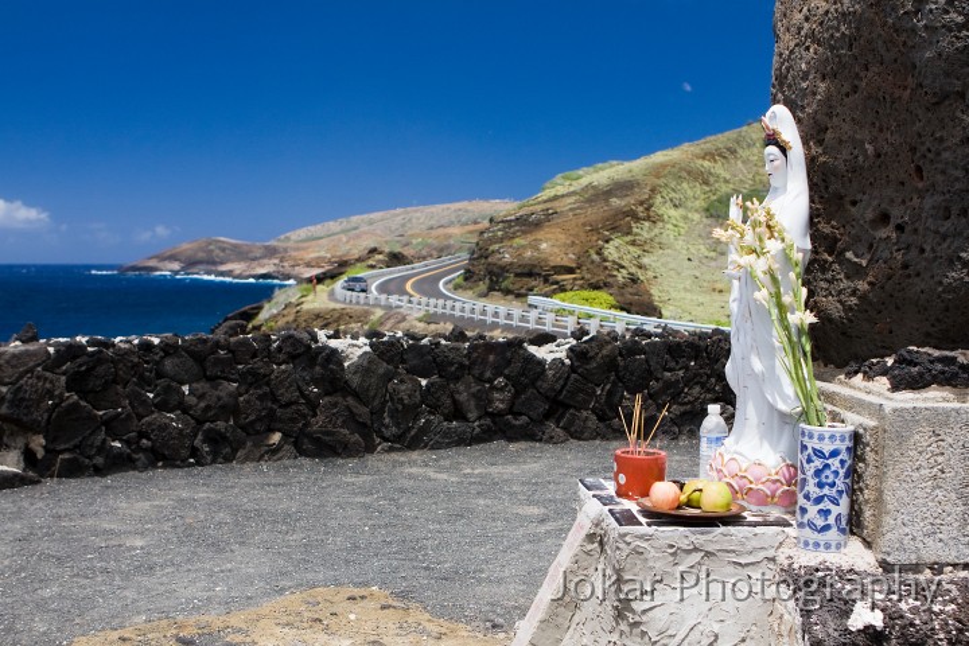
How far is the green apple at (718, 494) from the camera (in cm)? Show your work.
Edges: (699, 500), (733, 500)
True size ≈ 14.8 cm
Size in the image = 733 - 699 = 34 px
Focal length ≈ 970 px
Depth = focal length × true size / size in the image = 970 × 14.8 / 34 = 422.2 cm
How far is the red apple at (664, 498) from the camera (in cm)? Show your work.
Edges: (648, 496), (680, 496)
True size ≈ 14.2 cm
Size in the image = 680 - 648 = 32 px
Depth = focal length × true size / size in the image = 970 × 14.2 / 32 = 430.4 cm
